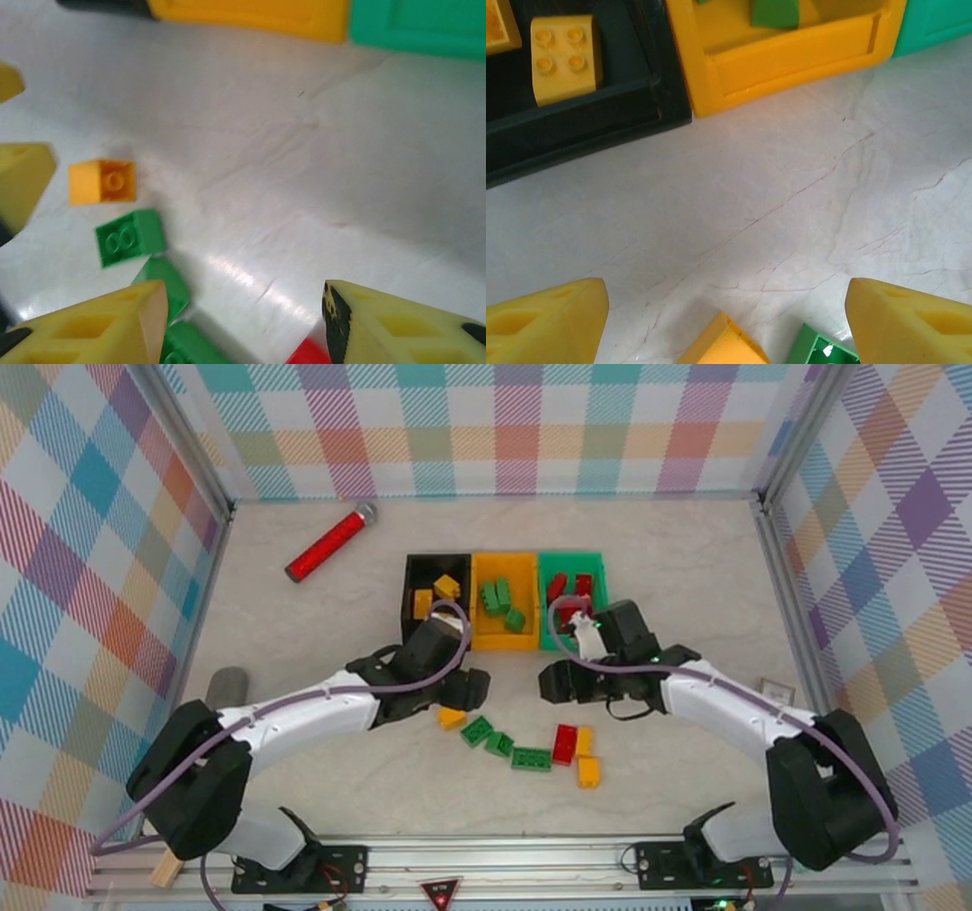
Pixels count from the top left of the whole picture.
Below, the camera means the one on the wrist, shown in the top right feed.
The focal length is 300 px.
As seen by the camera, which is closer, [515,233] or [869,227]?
[515,233]

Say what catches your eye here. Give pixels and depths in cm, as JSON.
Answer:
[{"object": "orange brick", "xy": [725, 345], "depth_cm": 13.3}, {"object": "green brick", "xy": [820, 351], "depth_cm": 14.9}, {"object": "yellow brick", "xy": [565, 59], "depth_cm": 15.8}, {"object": "black bin", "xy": [584, 121], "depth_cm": 13.6}]

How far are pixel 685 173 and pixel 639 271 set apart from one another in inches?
2.39

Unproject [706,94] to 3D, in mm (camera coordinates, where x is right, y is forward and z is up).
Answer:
(-9, 144, 43)

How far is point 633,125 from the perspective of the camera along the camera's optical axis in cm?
14.4

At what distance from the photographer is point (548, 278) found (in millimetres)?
158

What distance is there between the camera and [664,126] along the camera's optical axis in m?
0.148

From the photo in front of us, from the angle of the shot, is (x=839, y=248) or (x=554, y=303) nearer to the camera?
(x=554, y=303)

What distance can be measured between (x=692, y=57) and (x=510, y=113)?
11.9 centimetres

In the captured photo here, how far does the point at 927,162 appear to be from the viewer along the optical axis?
0.195 m

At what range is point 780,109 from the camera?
0.626 feet

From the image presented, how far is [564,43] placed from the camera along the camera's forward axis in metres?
0.160

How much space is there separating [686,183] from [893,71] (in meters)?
0.163

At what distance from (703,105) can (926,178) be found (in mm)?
154

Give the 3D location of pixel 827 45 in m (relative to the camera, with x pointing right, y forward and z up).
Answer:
(0.054, 0.155, 0.072)

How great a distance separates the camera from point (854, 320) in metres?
0.087

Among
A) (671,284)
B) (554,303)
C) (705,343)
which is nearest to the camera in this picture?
(554,303)

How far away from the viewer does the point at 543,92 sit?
0.155m
